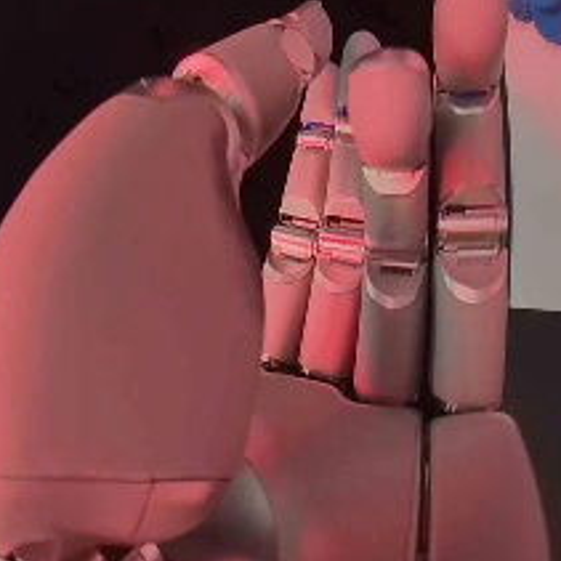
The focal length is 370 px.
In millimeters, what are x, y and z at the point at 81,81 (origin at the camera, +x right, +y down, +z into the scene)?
(-381, -292, 562)

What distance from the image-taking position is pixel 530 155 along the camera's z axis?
20.7cm

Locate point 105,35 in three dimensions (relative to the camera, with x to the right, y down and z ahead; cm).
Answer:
(-33.7, -36.7, 55.8)

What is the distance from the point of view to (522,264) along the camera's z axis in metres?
0.213

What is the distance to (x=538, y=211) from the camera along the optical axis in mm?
201

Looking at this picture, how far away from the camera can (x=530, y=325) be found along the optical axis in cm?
19.3

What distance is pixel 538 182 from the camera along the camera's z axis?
200 millimetres

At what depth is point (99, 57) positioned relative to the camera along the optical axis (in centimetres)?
56.0

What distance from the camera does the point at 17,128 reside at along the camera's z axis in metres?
0.561

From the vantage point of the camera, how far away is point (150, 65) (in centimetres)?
56.6

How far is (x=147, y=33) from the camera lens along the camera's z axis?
563 millimetres
